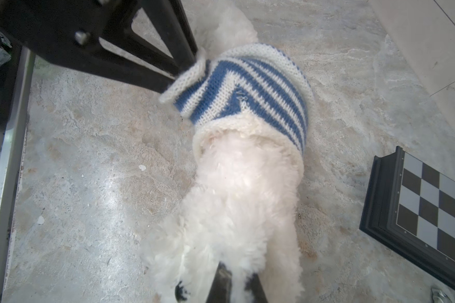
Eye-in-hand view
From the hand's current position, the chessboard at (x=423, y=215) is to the right.
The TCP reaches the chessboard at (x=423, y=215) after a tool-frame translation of 10.0 inches to the right, 3.0 inches down and 4.3 inches forward.
